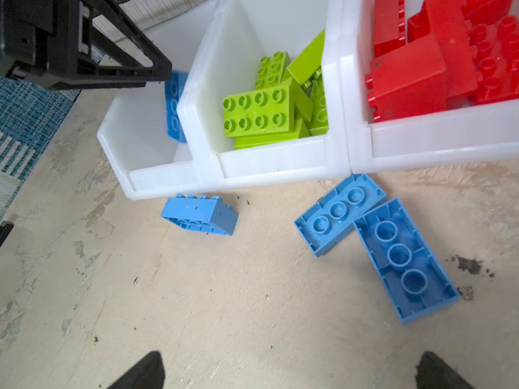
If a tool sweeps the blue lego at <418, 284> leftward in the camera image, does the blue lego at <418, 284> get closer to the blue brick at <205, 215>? Yes.
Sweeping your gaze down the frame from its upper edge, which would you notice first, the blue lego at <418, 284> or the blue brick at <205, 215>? The blue brick.
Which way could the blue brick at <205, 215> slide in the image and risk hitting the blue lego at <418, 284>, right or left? Right.
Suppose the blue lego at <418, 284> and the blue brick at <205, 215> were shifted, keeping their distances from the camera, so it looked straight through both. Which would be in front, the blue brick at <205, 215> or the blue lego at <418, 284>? The blue lego.
